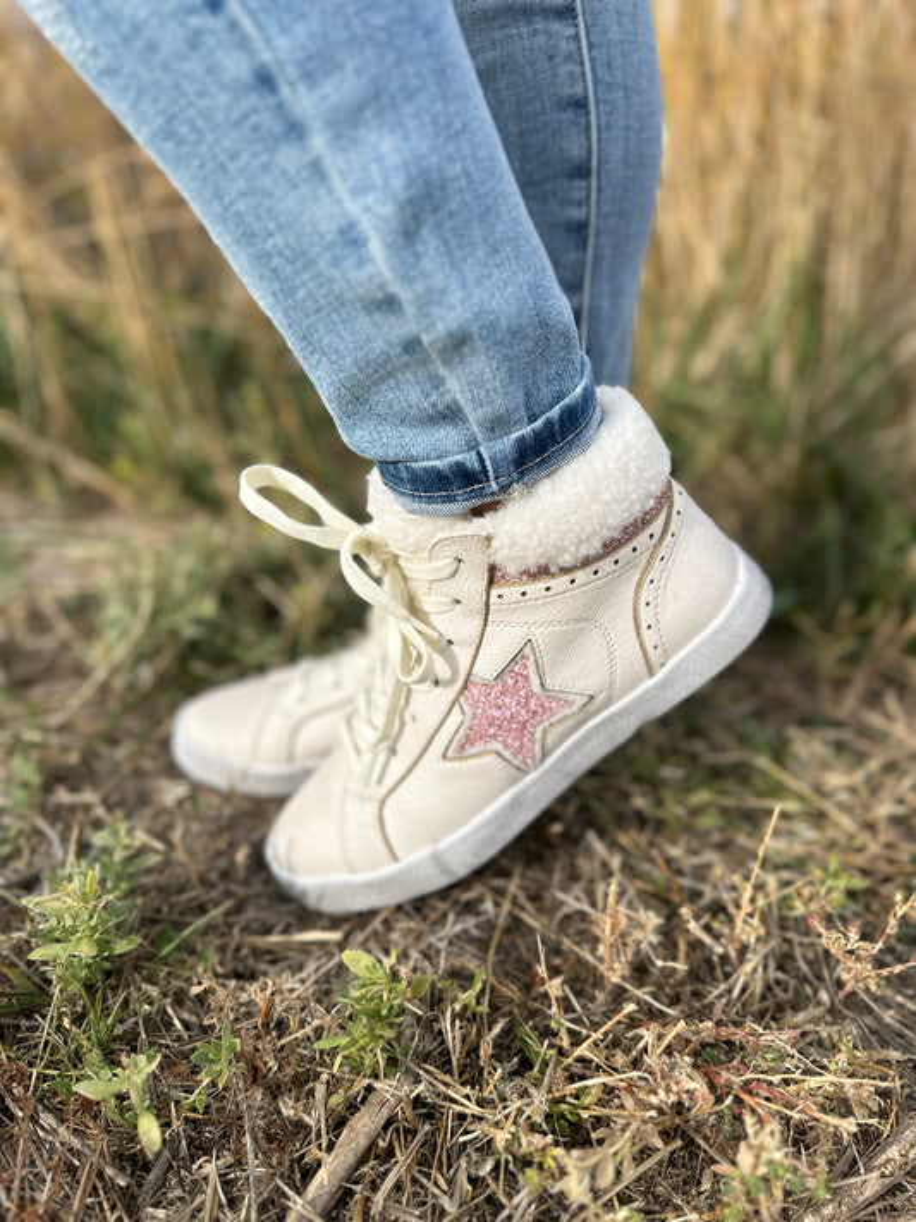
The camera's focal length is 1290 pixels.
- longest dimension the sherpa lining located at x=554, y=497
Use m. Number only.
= 0.117
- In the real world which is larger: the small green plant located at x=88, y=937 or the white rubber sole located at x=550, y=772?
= white rubber sole
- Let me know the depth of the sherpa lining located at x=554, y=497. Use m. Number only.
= 0.523
